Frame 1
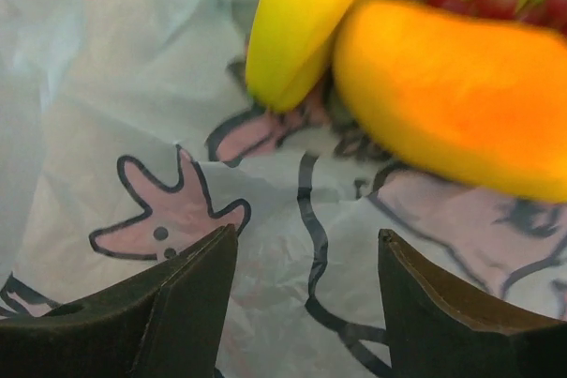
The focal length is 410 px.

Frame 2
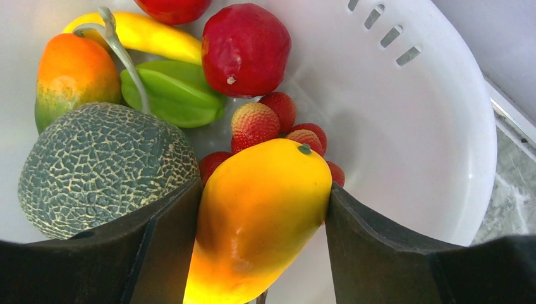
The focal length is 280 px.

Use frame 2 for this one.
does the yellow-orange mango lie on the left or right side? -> Left.
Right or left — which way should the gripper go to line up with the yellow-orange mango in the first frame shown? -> Right.
